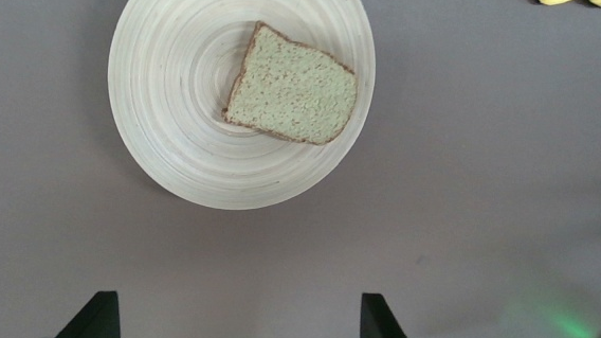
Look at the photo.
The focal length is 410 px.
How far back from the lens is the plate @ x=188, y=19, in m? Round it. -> Approximately 0.43 m.
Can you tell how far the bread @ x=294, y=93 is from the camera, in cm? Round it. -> Approximately 48 cm.
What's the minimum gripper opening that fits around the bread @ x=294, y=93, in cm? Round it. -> Approximately 14 cm.
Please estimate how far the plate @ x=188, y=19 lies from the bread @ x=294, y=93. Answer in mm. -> Approximately 143 mm.
